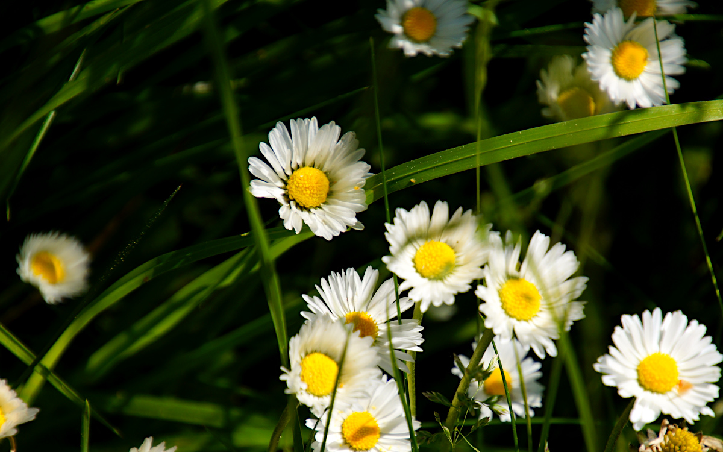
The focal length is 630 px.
Query: Depth of the out-of-focus daisy at column 531, row 291 from the viewer (m)? Reply in plain English.
Result: The distance from the camera to the out-of-focus daisy at column 531, row 291 is 0.108m.
Query: Give me the range from the camera to the yellow pollen disc at column 308, row 187. Use m. Reply in plain English.
Result: Looking through the camera, the yellow pollen disc at column 308, row 187 is about 0.117m away.
Query: Would the spot at pixel column 687, row 382 be farther from the viewpoint than the spot at pixel column 31, row 234? (yes/no)
Result: no
Query: Which is closer to the camera if you compare the spot at pixel column 701, row 311 and the spot at pixel column 184, row 8? Reply in plain English.
Result: Between the spot at pixel column 184, row 8 and the spot at pixel column 701, row 311, the nearer to the camera turns out to be the spot at pixel column 184, row 8.
Query: Give the 3D distance separating the yellow pollen disc at column 308, row 187 and the spot at pixel column 701, row 311. Use m. Reply in plain English.
Result: The distance of the yellow pollen disc at column 308, row 187 from the spot at pixel column 701, row 311 is about 0.110m.
